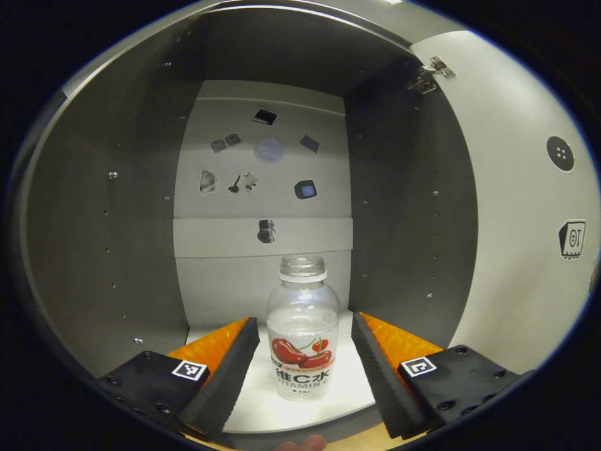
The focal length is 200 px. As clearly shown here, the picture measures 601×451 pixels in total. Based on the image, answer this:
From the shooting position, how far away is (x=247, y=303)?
0.343 metres

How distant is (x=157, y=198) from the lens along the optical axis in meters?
0.231

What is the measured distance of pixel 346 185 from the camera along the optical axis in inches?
16.70

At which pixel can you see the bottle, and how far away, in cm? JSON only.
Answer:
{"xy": [303, 329], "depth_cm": 13.1}

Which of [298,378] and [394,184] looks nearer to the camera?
[298,378]

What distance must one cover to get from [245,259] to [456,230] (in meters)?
0.333

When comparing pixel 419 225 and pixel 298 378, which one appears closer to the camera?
pixel 298 378

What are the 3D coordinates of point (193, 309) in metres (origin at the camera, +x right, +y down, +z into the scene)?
(-0.200, 0.174, 0.308)

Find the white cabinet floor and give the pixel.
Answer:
(352,388)

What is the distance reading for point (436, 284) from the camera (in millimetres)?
218

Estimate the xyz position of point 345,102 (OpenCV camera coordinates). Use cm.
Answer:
(11.4, -36.3, 42.3)

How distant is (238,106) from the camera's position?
35.2cm

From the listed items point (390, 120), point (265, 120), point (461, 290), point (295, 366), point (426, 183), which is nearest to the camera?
point (295, 366)

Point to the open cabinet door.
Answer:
(522, 207)

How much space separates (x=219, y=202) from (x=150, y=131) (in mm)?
194

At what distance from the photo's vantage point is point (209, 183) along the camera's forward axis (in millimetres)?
334

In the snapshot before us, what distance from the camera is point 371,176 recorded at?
36.0 centimetres

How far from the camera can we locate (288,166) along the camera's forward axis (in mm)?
386

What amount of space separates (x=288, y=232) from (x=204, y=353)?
0.980 ft

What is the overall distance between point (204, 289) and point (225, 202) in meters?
0.182
